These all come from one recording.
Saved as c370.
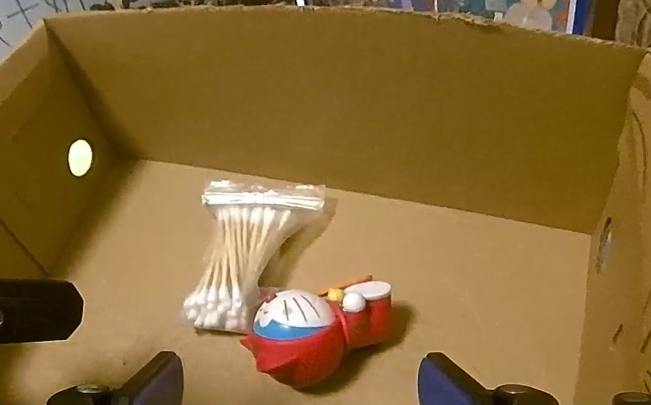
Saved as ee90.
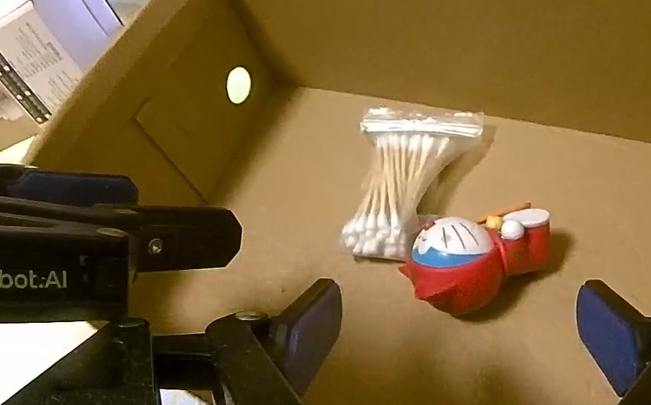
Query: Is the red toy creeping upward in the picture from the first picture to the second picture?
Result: yes
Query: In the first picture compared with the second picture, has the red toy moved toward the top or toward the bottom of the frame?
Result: toward the bottom
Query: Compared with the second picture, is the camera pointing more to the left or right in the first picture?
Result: right
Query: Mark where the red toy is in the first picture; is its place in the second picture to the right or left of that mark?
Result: right
